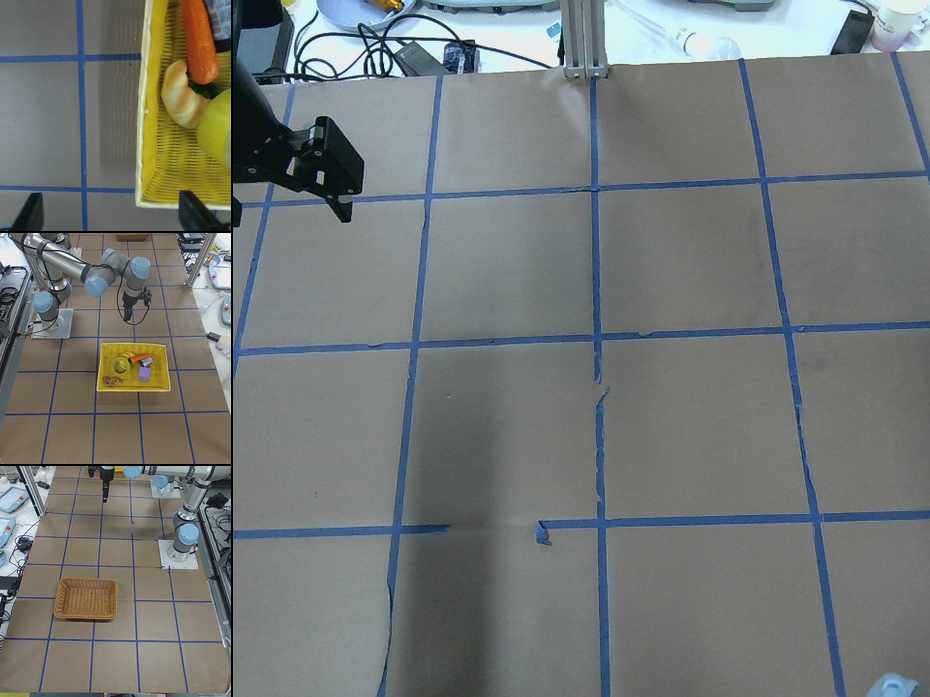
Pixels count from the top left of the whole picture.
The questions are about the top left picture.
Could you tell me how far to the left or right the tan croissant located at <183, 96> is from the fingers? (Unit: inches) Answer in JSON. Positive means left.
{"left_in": -4.6}
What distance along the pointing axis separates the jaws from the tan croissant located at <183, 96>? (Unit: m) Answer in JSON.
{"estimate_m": 0.166}
